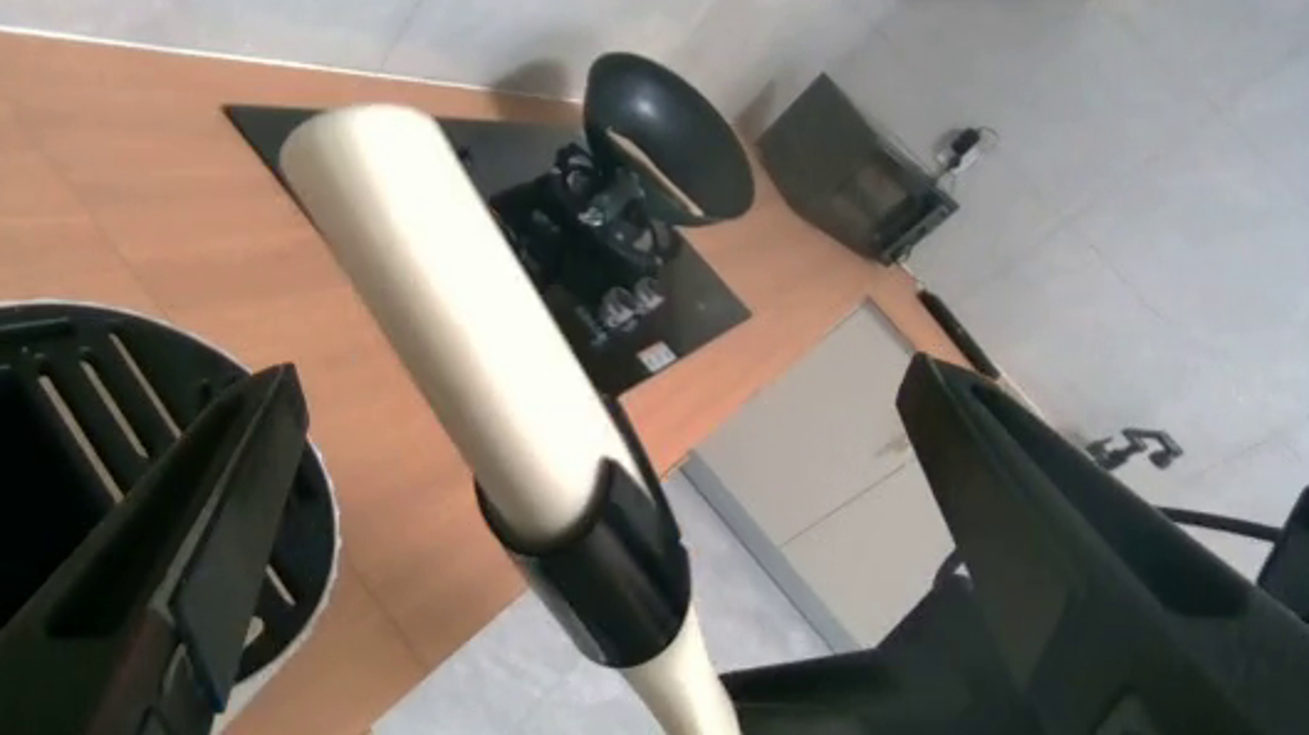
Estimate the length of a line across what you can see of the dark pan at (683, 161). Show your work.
Real size ≈ 26.7 cm
Opposite edges: (591, 69), (738, 216)
Size in the image = √((738 - 591)² + (216 - 69)²) = 208 px
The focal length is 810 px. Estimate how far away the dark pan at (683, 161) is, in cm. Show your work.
Distance = focal length · real size / size in the image = 810 · 26.7 / 208 = 104.0 cm
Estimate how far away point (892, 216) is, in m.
1.799
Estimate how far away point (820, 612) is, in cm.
211.7
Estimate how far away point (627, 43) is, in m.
1.237
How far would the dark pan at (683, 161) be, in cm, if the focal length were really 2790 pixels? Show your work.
Distance = focal length · real size / size in the image = 2790 · 26.7 / 208 = 358.1 cm
